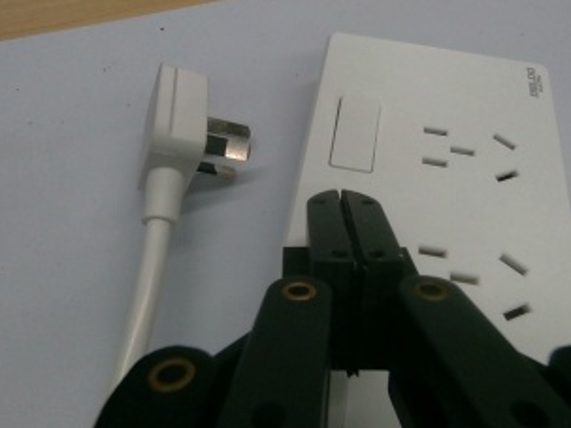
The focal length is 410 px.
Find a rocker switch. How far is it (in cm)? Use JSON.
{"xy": [355, 134], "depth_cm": 13.5}
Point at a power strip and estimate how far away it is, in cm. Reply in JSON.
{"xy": [464, 193], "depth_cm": 12.6}
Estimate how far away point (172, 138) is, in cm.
12.2
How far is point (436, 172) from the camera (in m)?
0.130
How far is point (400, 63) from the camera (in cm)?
15.3
